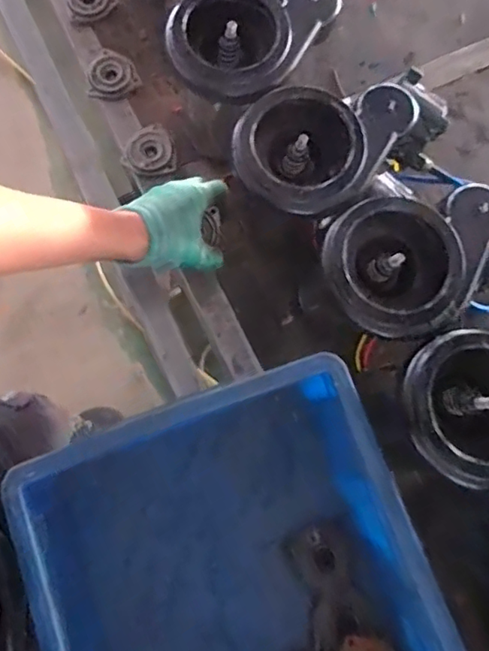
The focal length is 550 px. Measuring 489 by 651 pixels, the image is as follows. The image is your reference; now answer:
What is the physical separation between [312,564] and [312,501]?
0.185 feet

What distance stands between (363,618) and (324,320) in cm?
28.4

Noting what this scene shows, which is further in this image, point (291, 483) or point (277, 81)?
point (291, 483)

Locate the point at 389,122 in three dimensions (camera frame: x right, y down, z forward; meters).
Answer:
(0.127, -0.182, 0.479)

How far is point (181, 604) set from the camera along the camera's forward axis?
0.558 meters

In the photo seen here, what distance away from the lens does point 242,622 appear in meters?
0.562

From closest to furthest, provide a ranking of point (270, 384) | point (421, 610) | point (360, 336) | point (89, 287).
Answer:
1. point (270, 384)
2. point (421, 610)
3. point (360, 336)
4. point (89, 287)

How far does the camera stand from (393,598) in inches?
21.54

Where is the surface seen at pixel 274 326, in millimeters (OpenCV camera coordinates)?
(31, -2, 623)

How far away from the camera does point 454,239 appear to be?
1.531 feet

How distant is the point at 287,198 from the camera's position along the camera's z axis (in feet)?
1.539

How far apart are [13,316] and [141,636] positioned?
3.327ft

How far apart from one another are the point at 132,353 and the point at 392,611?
0.944 meters

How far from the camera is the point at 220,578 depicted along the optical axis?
57.0 cm

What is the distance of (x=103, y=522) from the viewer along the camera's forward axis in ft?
1.812

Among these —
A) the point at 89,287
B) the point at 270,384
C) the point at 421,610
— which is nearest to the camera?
the point at 270,384

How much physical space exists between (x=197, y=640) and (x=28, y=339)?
980mm

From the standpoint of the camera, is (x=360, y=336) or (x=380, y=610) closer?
(x=380, y=610)

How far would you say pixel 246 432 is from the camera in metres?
0.585

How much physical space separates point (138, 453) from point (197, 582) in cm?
13.5

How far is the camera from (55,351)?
53.10 inches

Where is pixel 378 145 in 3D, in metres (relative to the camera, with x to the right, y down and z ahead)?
(0.116, -0.160, 0.477)

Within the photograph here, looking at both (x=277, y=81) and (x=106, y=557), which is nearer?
(x=277, y=81)
